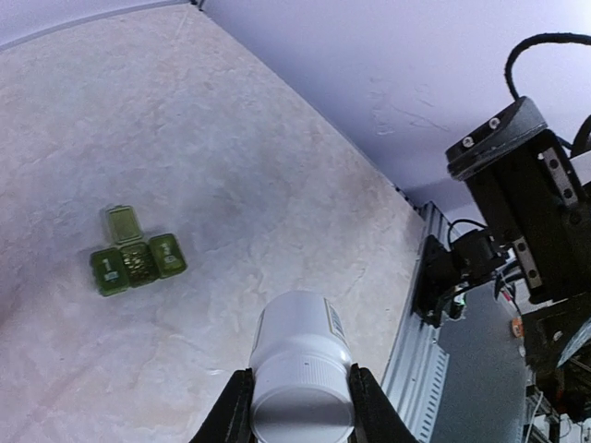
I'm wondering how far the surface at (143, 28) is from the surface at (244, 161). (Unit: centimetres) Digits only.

32.2

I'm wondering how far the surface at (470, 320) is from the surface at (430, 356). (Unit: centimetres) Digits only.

18.4

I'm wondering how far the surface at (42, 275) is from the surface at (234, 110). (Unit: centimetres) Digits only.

36.0

